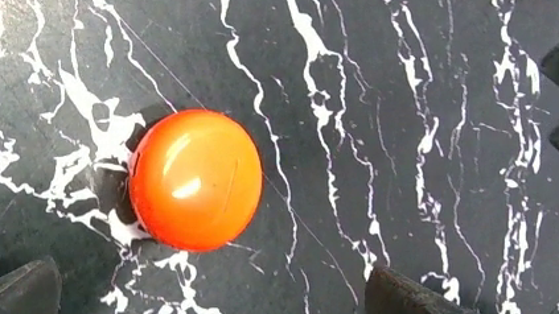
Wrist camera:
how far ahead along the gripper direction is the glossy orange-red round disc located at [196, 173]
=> ~37 millimeters
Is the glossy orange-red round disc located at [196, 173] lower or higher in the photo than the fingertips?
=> higher
